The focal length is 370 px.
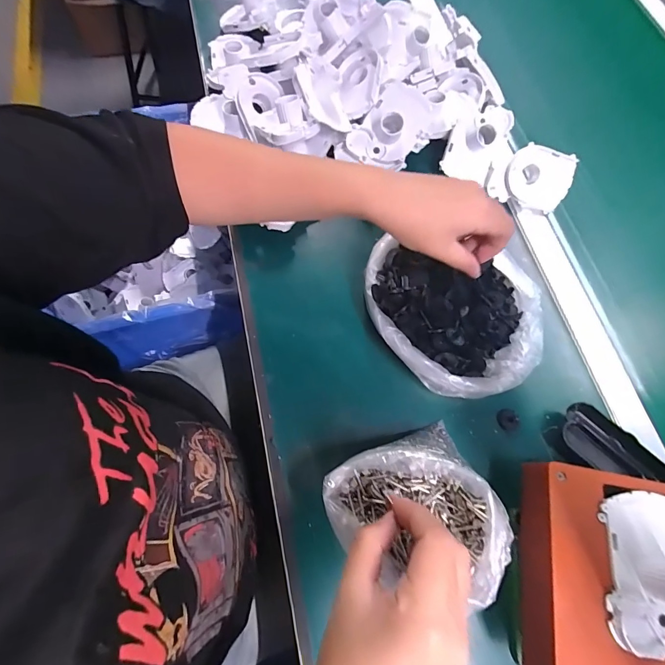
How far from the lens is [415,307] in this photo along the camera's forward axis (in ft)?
1.190

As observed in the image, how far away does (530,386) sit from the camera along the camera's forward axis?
38.6 cm

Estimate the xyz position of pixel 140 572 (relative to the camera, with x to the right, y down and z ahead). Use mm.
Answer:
(-108, 135, 211)

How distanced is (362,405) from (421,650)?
21.9 centimetres

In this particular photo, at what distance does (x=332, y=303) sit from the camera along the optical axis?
0.416m

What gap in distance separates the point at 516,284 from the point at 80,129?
389 mm

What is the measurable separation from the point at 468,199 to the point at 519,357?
16.8 centimetres

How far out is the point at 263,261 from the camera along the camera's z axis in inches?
16.20

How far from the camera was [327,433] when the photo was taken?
35.8 centimetres

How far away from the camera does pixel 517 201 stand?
46.9 cm

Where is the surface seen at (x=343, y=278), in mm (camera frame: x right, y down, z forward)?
(13, -62, 427)

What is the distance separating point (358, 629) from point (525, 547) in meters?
0.212

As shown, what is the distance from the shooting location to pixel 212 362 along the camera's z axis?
546 mm

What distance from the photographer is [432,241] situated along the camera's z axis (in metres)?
0.292

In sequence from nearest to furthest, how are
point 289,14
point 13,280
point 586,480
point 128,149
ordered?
point 13,280 → point 128,149 → point 586,480 → point 289,14

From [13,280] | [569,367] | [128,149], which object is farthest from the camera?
[569,367]

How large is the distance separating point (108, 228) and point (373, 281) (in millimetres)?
229

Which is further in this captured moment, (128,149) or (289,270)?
(289,270)

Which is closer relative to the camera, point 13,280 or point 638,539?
point 13,280

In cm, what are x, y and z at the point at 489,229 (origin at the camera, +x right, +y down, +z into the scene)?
(12.1, -7.9, 28.5)

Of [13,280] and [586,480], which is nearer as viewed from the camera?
[13,280]

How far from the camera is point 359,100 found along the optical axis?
0.431 m

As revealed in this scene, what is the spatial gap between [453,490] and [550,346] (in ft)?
0.732
